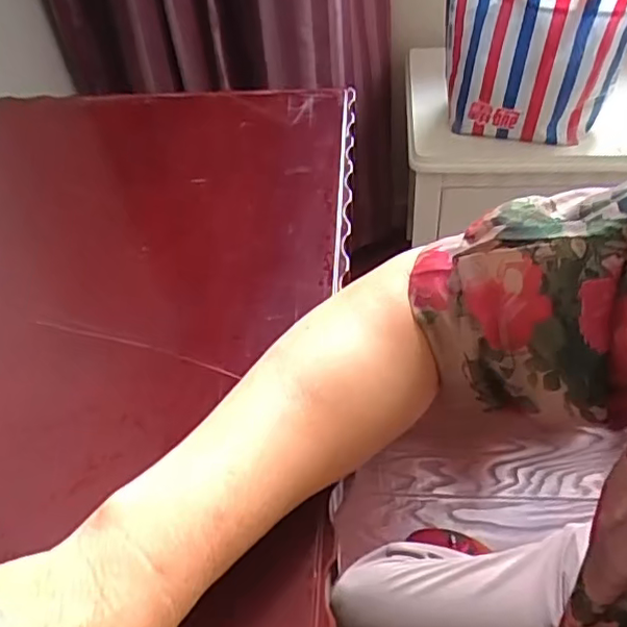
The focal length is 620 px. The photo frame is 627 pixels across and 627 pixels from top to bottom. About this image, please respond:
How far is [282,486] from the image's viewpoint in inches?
11.16

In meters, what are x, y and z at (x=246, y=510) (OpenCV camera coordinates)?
(-0.029, 0.084, 0.269)

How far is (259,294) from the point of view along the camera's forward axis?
1.417ft

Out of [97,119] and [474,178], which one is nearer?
[97,119]

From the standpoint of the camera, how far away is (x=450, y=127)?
1019 millimetres

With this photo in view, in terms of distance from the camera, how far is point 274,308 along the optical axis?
419 millimetres

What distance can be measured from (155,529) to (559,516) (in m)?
1.005

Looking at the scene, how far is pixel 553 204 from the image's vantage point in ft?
0.996

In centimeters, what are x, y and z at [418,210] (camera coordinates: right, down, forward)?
(18.7, -18.4, 109.2)

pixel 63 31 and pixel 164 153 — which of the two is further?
pixel 63 31

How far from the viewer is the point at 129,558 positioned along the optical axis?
0.245 meters

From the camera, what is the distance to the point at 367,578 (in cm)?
64.6

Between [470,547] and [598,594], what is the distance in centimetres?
73.7

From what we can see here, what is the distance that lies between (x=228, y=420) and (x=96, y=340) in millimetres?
160

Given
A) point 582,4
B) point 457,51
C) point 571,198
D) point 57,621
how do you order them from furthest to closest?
point 457,51 > point 582,4 > point 571,198 > point 57,621

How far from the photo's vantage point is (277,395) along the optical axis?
0.987ft

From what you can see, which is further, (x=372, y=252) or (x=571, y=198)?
(x=372, y=252)

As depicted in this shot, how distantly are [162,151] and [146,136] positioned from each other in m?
0.049

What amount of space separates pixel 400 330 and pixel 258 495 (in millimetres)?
114

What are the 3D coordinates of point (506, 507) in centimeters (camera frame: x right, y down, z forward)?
(33.9, 34.0, 109.8)

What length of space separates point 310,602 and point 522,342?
0.526ft

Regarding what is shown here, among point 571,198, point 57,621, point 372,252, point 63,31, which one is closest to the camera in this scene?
point 57,621

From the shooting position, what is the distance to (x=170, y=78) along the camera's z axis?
1149mm
